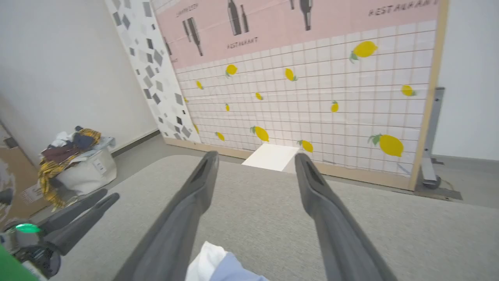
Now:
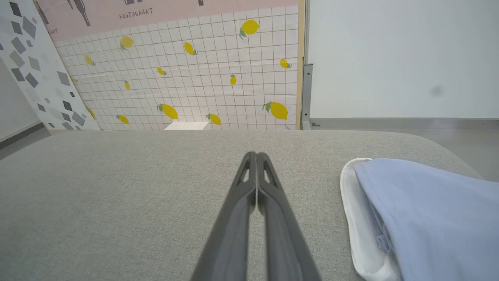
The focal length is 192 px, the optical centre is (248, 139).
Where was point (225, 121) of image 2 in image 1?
[318, 149]
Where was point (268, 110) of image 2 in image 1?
[376, 143]
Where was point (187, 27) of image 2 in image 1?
[289, 53]
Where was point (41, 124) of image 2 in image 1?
[159, 131]
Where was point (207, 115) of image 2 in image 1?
[299, 141]
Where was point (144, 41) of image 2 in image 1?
[246, 68]
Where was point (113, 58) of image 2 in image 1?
[218, 83]
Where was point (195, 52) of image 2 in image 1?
[295, 78]
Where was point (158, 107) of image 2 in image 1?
[251, 128]
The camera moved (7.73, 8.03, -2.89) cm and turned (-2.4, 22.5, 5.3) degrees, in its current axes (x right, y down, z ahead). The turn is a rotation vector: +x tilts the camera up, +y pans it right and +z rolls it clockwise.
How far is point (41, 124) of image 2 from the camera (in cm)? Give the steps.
In image 1: (159, 131)
Lens distortion: too large to triangulate
Depth ~ 150.2 cm
